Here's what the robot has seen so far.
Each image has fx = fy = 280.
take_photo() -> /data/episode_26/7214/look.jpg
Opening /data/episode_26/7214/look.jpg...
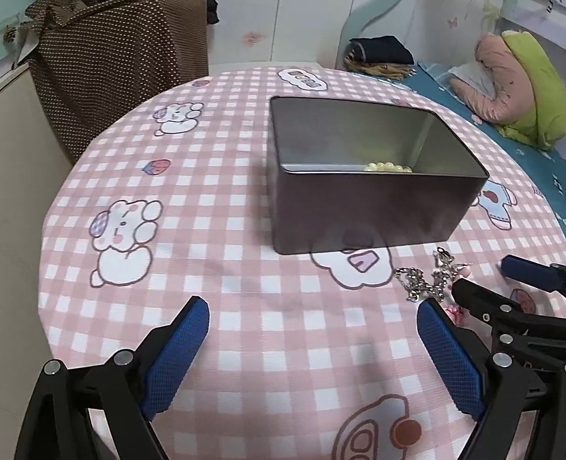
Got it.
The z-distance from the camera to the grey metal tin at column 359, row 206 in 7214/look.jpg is 15.8 cm.
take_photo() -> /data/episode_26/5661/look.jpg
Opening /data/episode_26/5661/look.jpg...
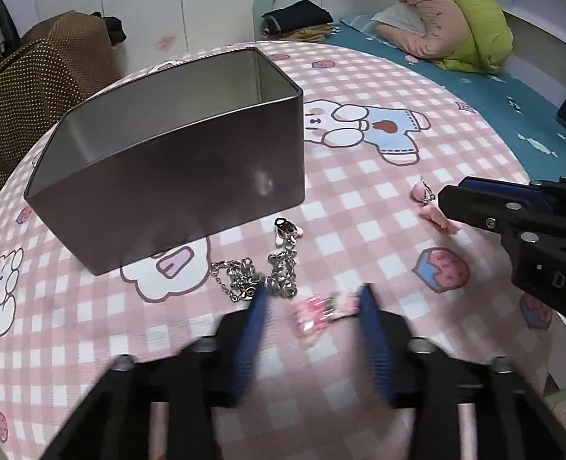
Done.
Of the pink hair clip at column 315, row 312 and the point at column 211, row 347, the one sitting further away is the pink hair clip at column 315, row 312.
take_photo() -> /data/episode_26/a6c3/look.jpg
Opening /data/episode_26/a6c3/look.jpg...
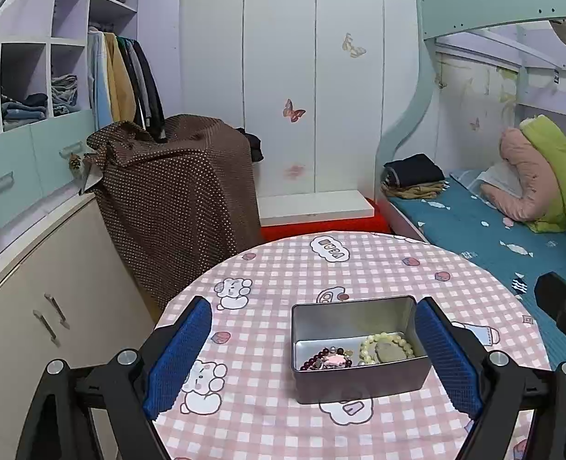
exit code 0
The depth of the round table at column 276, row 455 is 21.1 cm.
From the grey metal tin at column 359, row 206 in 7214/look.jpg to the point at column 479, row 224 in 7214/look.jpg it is 15.0 cm.
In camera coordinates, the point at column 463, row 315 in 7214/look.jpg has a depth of 15.7 cm.
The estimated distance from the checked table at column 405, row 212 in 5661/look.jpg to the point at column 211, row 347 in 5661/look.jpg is 12.9 cm.
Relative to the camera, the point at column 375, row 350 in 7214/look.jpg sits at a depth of 14.6 cm.
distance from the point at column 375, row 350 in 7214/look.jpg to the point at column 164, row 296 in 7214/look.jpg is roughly 13.0 cm
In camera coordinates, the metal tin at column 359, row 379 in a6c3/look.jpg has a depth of 23.8 cm.
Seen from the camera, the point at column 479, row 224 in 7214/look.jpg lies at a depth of 21.7 cm.
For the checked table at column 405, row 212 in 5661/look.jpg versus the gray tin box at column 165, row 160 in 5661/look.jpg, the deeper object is the checked table.
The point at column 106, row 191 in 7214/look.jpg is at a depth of 21.6 cm.
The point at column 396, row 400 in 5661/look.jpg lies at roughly 6.0 cm from the camera.
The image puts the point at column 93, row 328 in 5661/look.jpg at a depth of 12.4 cm.
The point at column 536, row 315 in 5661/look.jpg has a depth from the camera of 10.3 cm.
